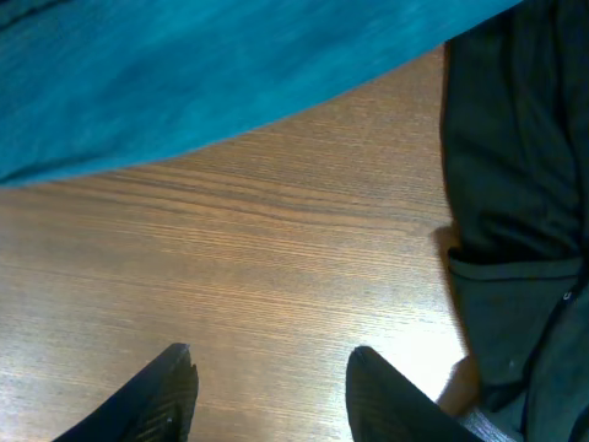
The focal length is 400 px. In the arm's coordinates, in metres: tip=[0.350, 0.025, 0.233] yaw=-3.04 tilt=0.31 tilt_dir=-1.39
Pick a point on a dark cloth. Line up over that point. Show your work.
Dark cloth: pixel (556, 123)
Going straight down, the gripper lands at: (279, 228)
Gap right in the image: about 0.205 m
Gap up in the image: about 0.085 m
Image right, in the arm's axes = (cos(yaw), sin(yaw)) = (cos(-3.04), sin(-3.04)) = (-0.995, -0.101)
Image up, in the arm's axes = (-sin(yaw), cos(yaw)) = (0.101, -0.995)
Move = gap right * image right + gap up * image up = 0.205 * (-0.995, -0.101) + 0.085 * (0.101, -0.995) = (-0.195, -0.105) m
New position = tip + move = (0.350, 0.025) + (-0.195, -0.105) = (0.155, -0.080) m
Distance to move = sqrt((-0.195)^2 + (-0.105)^2) = 0.221 m
Lined up to begin with (within 0.02 m)? 0.221 >= 0.02, so no
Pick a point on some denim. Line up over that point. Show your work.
Denim: pixel (54, 90)
Going straight down, the gripper lands at: (279, 228)
Gap right in the image: about -0.168 m
Gap up in the image: about 0.107 m
Image right, in the arm's axes = (cos(yaw), sin(yaw)) = (cos(-3.04), sin(-3.04)) = (-0.995, -0.101)
Image up, in the arm's axes = (-sin(yaw), cos(yaw)) = (0.101, -0.995)
Move = gap right * image right + gap up * image up = -0.168 * (-0.995, -0.101) + 0.107 * (0.101, -0.995) = (0.178, -0.089) m
New position = tip + move = (0.350, 0.025) + (0.178, -0.089) = (0.528, -0.064) m
Distance to move = sqrt(0.178^2 + (-0.089)^2) = 0.199 m
Lined up to begin with (within 0.02 m)? 0.199 >= 0.02, so no
